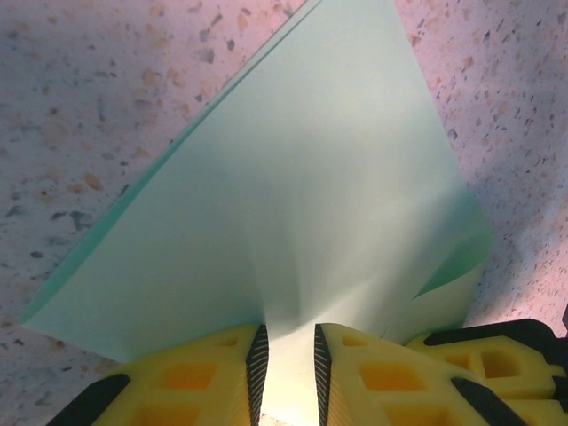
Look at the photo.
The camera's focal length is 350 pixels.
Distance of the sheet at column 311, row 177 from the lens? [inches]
approximately 3.2 in
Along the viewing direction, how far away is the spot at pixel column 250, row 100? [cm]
approximately 6.9 cm
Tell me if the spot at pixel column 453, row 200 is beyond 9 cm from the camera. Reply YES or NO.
YES
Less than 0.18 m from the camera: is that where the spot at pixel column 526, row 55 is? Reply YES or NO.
YES
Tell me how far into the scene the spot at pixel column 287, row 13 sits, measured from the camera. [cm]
approximately 6.6 cm
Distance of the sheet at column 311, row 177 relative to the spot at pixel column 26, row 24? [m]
approximately 0.058 m
